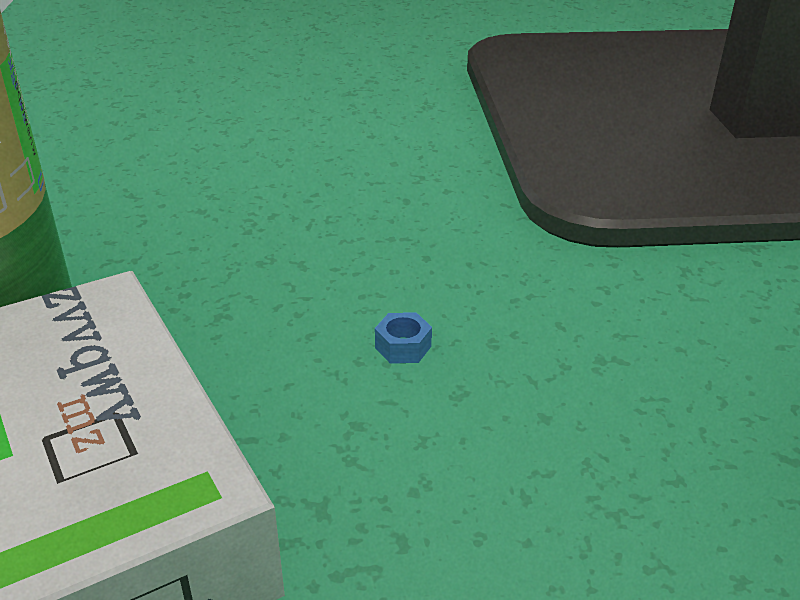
Prompt: Give the depth of the nut at [403, 330] relative to the camera. [mm] Answer in a sentence.
Response: The nut at [403, 330] lies at roughly 230 mm from the camera.

Prompt: From where the camera is, is the spot at [137, 364] the more distant one compared to the spot at [607, 246]?
Response: Nope

Prompt: the camera and the spot at [133, 325] more than 300 mm apart?
Response: Nope

Prompt: Which is closer to the camera if you compare the spot at [179, 575] and the spot at [27, 368]? Answer in a sentence.
Response: Looking at the spot at [179, 575] and the spot at [27, 368], what sits nearer the lens is the spot at [179, 575].

Prompt: Checking: how far is the spot at [375, 158] from my camera right now, in mm? Answer in a sentence.
Response: The distance between the lens and the spot at [375, 158] is 316 mm.

